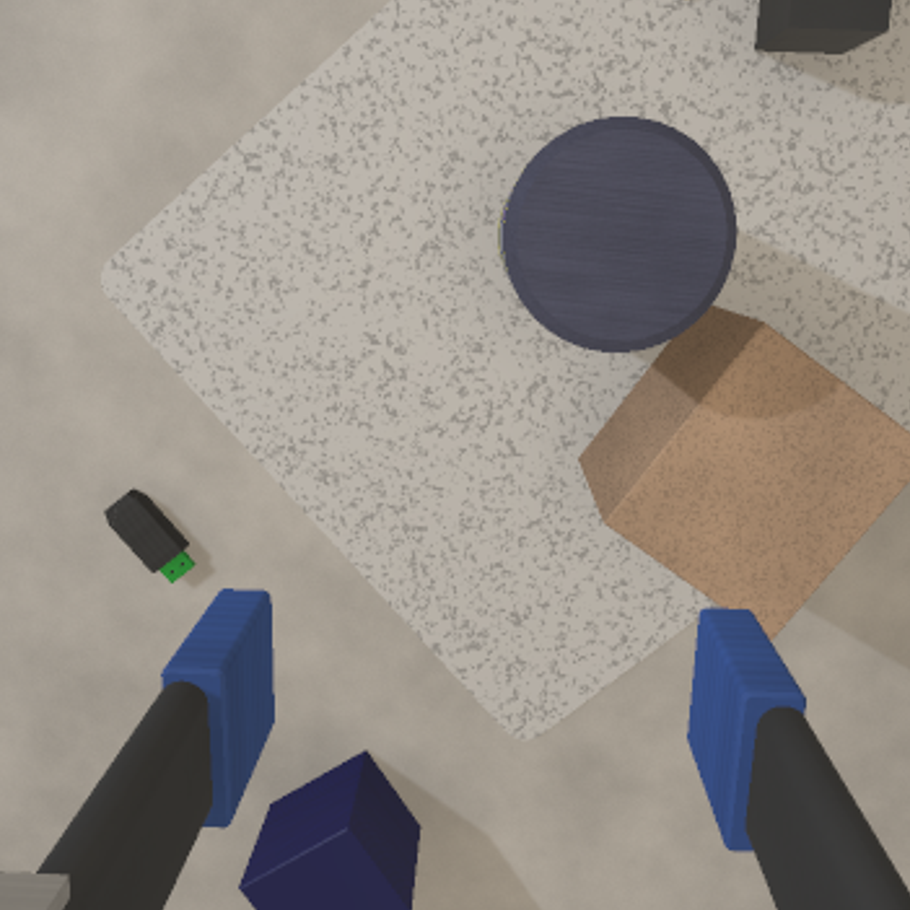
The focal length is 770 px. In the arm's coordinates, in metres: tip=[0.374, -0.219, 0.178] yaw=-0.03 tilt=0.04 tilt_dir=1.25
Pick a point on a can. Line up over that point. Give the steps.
Can: pixel (618, 234)
Going straight down, the gripper lands at: (485, 379)
Offset right in the image ≈ 0.035 m
Offset up in the image ≈ 0.065 m
Image right, in the arm's axes = (cos(yaw), sin(yaw)) = (cos(-0.03), sin(-0.03)) = (1.000, -0.030)
Image up, in the arm's axes = (-sin(yaw), cos(yaw)) = (0.030, 1.000)
Move = offset right * image right + offset up * image up = 0.035 * (1.000, -0.030) + 0.065 * (0.030, 1.000) = (0.037, 0.064) m
Goal = tip + move = (0.374, -0.219) + (0.037, 0.064) = (0.411, -0.155) m
Length of the move = sqrt(0.037^2 + 0.064^2) = 0.074 m
Lined up already (within 0.02 m)? 0.074 >= 0.02, so no
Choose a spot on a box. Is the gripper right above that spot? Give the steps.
Box: pixel (747, 465)
Going straight down, the gripper lands at: (485, 379)
Offset right in the image ≈ 0.091 m
Offset up in the image ≈ -0.012 m
Image right, in the arm's axes = (cos(yaw), sin(yaw)) = (cos(-0.03), sin(-0.03)) = (1.000, -0.030)
Image up, in the arm's axes = (-sin(yaw), cos(yaw)) = (0.030, 1.000)
Move = offset right * image right + offset up * image up = 0.091 * (1.000, -0.030) + (-0.012) * (0.030, 1.000) = (0.091, -0.015) m
Goal = tip + move = (0.374, -0.219) + (0.091, -0.015) = (0.465, -0.234) m
Length of the move = sqrt(0.091^2 + (-0.015)^2) = 0.092 m
Lined up (within 0.02 m)? 0.092 >= 0.02, so no
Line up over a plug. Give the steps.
Plug: pixel (149, 535)
Going straight down, the gripper lands at: (485, 379)
Offset right in the image ≈ -0.151 m
Offset up in the image ≈ -0.075 m
Image right, in the arm's axes = (cos(yaw), sin(yaw)) = (cos(-0.03), sin(-0.03)) = (1.000, -0.030)
Image up, in the arm's axes = (-sin(yaw), cos(yaw)) = (0.030, 1.000)
Move = offset right * image right + offset up * image up = -0.151 * (1.000, -0.030) + (-0.075) * (0.030, 1.000) = (-0.153, -0.070) m
Goal = tip + move = (0.374, -0.219) + (-0.153, -0.070) = (0.221, -0.289) m
Length of the move = sqrt((-0.153)^2 + (-0.070)^2) = 0.168 m
Lined up already (within 0.02 m)? 0.168 >= 0.02, so no
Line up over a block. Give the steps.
Block: pixel (333, 862)
Going straight down, the gripper lands at: (485, 379)
Offset right in the image ≈ -0.059 m
Offset up in the image ≈ -0.203 m
Image right, in the arm's axes = (cos(yaw), sin(yaw)) = (cos(-0.03), sin(-0.03)) = (1.000, -0.030)
Image up, in the arm's axes = (-sin(yaw), cos(yaw)) = (0.030, 1.000)
Move = offset right * image right + offset up * image up = -0.059 * (1.000, -0.030) + (-0.203) * (0.030, 1.000) = (-0.065, -0.201) m
Goal = tip + move = (0.374, -0.219) + (-0.065, -0.201) = (0.309, -0.420) m
Length of the move = sqrt((-0.065)^2 + (-0.201)^2) = 0.211 m
Lined up already (within 0.02 m)? 0.211 >= 0.02, so no
